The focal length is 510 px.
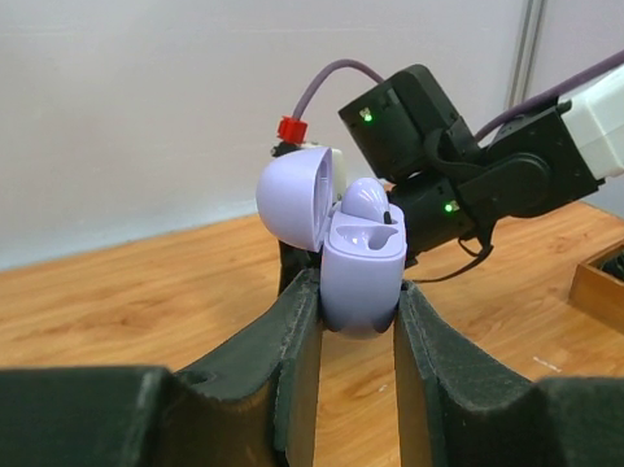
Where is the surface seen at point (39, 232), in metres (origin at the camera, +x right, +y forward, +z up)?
(-0.313, 0.613, 0.001)

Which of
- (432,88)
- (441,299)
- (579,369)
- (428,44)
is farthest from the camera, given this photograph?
(428,44)

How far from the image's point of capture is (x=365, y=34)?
0.718 metres

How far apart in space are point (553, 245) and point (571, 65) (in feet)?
1.253

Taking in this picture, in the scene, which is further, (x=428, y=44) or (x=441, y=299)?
(x=428, y=44)

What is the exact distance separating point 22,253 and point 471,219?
51.8cm

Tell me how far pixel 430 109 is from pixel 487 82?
24.99 inches

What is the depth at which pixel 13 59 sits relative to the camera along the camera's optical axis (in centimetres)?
52.9

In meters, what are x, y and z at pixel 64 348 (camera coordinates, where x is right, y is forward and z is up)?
(-0.217, 0.467, -0.101)

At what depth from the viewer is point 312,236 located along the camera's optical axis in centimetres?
12.0

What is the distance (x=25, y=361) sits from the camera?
0.453 metres

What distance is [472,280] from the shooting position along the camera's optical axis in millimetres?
568

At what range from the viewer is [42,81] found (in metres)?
0.550

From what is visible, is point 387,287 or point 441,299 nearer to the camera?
point 387,287

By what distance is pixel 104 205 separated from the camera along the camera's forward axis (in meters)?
0.638

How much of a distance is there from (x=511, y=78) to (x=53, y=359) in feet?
2.798

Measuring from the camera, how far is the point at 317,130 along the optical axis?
745 mm

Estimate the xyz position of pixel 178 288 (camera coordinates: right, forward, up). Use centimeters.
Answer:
(-14.0, 55.2, -5.8)

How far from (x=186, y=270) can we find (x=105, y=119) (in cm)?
19.6

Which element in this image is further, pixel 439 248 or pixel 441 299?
pixel 439 248

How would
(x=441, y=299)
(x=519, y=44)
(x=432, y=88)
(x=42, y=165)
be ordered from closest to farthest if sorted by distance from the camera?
1. (x=432, y=88)
2. (x=441, y=299)
3. (x=42, y=165)
4. (x=519, y=44)

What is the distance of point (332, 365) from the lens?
83 mm

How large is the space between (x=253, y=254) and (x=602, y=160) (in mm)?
415
